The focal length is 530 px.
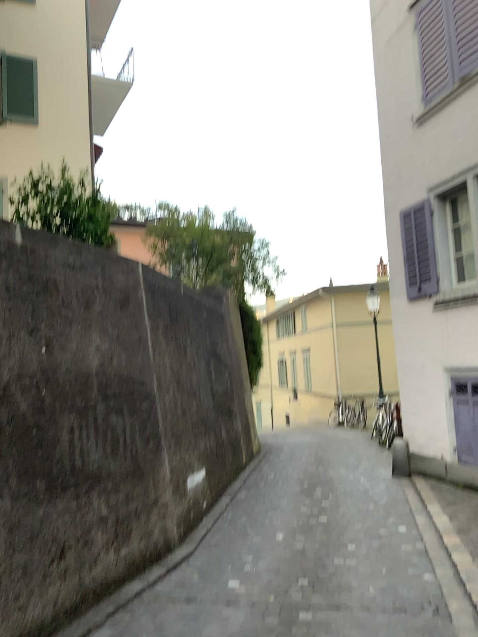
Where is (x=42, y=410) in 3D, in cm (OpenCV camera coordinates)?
(-132, 63, 355)

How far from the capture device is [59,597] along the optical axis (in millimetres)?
3381

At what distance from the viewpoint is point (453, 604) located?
142 inches

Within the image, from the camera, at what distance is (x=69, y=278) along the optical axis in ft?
13.5

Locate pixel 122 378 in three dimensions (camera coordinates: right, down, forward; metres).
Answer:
(-1.02, 0.53, 4.60)

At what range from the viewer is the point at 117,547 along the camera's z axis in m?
4.07

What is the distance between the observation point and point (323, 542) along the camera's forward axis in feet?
15.9

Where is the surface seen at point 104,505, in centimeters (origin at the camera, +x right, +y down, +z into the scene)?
(-103, 143, 403)

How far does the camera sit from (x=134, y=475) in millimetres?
4570

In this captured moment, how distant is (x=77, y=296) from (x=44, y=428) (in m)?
1.10

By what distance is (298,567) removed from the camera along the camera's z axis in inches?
169

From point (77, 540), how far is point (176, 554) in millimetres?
1358

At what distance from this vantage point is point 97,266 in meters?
4.45

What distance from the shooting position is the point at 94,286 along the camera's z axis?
4406 millimetres
